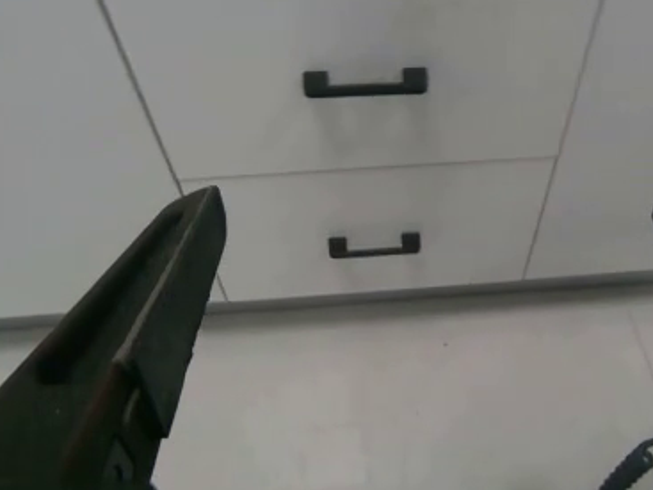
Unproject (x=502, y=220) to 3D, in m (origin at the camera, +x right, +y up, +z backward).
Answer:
(0.195, 0.027, -0.629)

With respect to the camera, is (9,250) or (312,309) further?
(312,309)

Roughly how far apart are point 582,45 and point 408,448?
0.500m

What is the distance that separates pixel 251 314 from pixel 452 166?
39.9 centimetres

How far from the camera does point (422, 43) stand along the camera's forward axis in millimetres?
454

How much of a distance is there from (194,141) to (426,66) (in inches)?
8.48

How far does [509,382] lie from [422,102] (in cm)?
42.7

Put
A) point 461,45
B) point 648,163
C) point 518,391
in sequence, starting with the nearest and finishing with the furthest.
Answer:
1. point 461,45
2. point 648,163
3. point 518,391

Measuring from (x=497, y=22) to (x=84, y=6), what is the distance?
30.5 centimetres

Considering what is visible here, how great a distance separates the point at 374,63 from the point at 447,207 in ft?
0.649

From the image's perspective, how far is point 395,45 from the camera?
0.456 meters

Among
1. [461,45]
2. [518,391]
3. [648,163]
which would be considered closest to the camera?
[461,45]

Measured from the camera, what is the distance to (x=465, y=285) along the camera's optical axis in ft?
2.408

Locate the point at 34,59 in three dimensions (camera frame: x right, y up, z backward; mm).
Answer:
(-222, 142, -473)

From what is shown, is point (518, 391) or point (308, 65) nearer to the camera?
point (308, 65)

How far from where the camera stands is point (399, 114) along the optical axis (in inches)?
20.12

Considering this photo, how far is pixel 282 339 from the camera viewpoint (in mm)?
815

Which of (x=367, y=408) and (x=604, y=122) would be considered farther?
(x=367, y=408)

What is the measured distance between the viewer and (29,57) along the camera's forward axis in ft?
1.547

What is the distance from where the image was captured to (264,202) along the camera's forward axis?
0.599m

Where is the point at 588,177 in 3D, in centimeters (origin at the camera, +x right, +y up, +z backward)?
(27.1, 7.0, -57.7)

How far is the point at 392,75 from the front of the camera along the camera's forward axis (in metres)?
0.479

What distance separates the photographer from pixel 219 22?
44.5 centimetres
